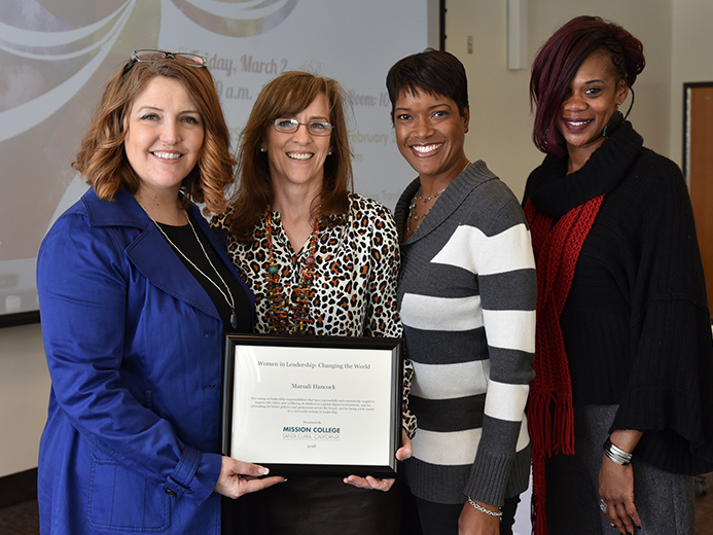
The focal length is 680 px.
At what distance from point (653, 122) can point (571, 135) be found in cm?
691

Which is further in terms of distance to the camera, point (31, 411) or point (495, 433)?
point (31, 411)

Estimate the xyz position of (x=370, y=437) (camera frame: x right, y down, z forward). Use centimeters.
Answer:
(3, 36, 145)

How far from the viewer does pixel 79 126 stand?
10.8ft

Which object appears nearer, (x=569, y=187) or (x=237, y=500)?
(x=237, y=500)

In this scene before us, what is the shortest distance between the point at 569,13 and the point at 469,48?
1632 millimetres

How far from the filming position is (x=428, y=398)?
164 centimetres

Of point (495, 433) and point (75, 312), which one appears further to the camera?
point (495, 433)

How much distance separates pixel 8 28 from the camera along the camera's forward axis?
3.00m

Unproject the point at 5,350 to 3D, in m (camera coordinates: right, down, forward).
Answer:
(-1.67, 0.39, 3.25)

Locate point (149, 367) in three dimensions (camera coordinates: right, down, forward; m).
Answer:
(-0.40, 0.19, 1.33)

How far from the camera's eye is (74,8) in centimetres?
319

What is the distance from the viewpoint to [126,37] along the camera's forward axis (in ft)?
11.1

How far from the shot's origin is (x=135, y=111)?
140 cm

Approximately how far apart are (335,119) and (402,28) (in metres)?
3.18

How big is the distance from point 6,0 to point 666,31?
7.42 metres

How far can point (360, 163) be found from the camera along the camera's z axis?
14.7ft

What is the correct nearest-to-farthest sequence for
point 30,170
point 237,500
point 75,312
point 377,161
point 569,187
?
point 75,312, point 237,500, point 569,187, point 30,170, point 377,161

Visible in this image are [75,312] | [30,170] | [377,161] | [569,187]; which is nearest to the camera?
[75,312]

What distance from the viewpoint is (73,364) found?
1.25 m

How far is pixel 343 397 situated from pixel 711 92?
26.6 ft

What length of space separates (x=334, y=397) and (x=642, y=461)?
0.80 m

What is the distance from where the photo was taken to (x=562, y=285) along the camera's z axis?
176 centimetres
